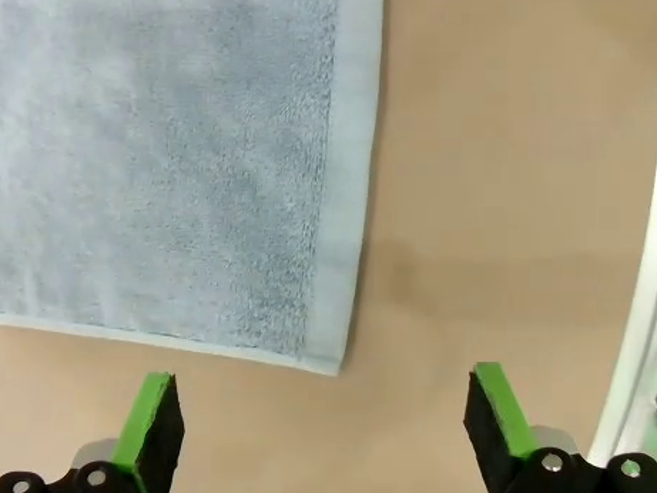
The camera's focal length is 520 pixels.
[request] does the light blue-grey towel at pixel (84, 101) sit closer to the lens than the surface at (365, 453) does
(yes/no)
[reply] yes
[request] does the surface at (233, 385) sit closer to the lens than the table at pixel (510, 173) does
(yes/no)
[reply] no
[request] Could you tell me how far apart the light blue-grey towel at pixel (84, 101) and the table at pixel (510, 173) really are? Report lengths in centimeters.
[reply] roughly 19 cm
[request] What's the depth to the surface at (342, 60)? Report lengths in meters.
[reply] roughly 0.20 m
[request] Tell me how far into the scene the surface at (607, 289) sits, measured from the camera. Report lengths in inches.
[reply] roughly 8 in
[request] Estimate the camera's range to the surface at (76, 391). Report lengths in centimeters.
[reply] roughly 25 cm
